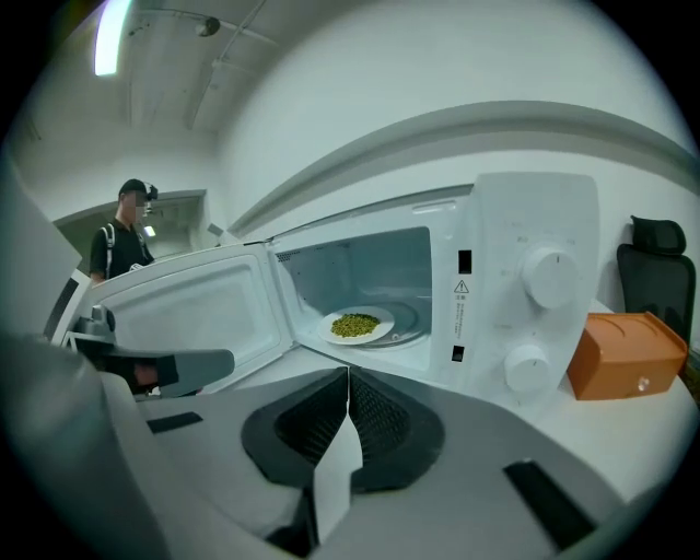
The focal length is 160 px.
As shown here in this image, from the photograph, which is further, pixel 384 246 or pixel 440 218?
pixel 384 246

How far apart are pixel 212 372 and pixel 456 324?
23.1 centimetres

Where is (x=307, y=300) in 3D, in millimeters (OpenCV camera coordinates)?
(-107, 43, 403)

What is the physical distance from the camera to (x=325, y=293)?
456mm

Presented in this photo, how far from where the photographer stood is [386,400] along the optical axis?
2.84 inches

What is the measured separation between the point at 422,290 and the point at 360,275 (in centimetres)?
20.0

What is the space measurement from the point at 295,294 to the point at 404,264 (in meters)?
0.29

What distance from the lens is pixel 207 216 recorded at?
1.81 m

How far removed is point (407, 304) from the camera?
0.40m

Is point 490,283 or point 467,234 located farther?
point 467,234

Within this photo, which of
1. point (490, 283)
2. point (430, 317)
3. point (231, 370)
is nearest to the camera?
point (490, 283)

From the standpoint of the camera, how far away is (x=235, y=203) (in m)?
1.60

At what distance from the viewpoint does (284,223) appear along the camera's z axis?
138.9cm

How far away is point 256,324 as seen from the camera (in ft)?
0.98

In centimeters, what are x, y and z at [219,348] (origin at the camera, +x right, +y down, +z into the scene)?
(-24.0, 11.9, 24.3)

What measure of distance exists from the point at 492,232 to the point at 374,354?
222 mm

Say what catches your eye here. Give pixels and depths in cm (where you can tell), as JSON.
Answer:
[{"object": "glass turntable", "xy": [411, 319]}, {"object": "green food", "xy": [354, 324], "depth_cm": 31.9}]

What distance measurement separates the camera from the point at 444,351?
169 millimetres
